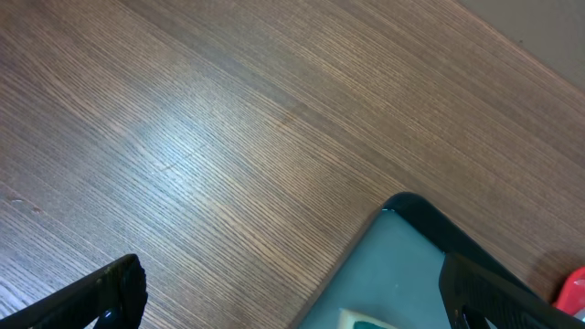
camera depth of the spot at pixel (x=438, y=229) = 24.9 cm
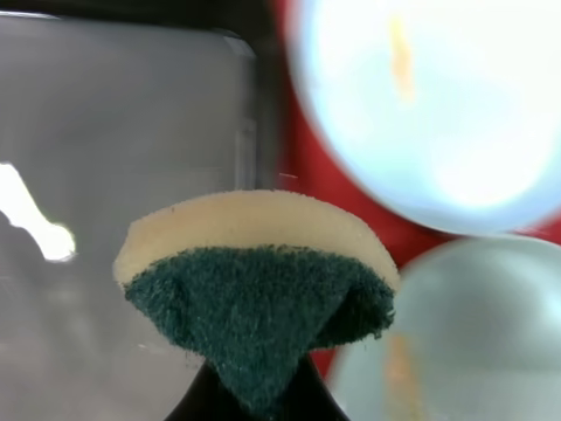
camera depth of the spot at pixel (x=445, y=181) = 20.6 cm
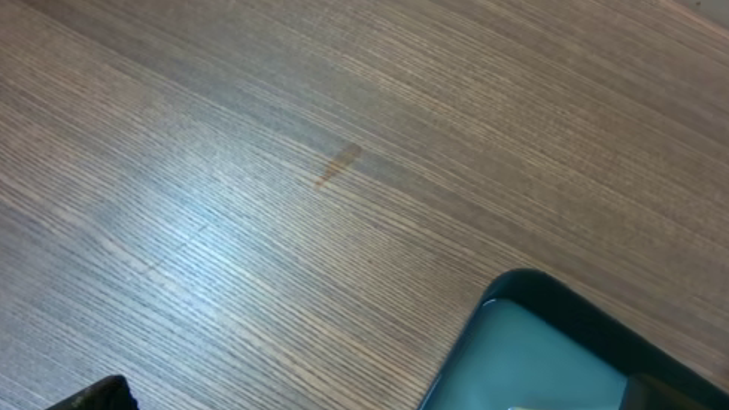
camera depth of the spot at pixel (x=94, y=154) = 28.8 cm
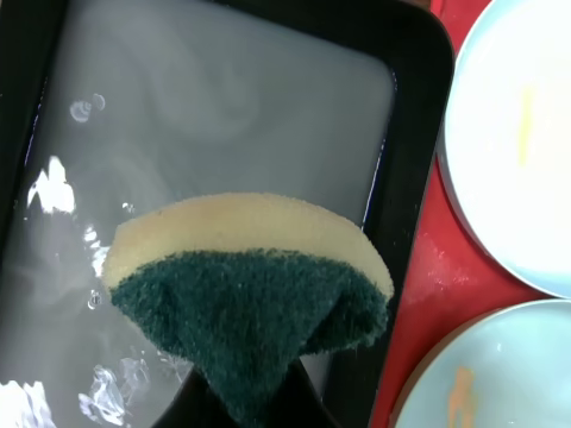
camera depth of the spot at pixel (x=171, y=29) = 18.8 cm
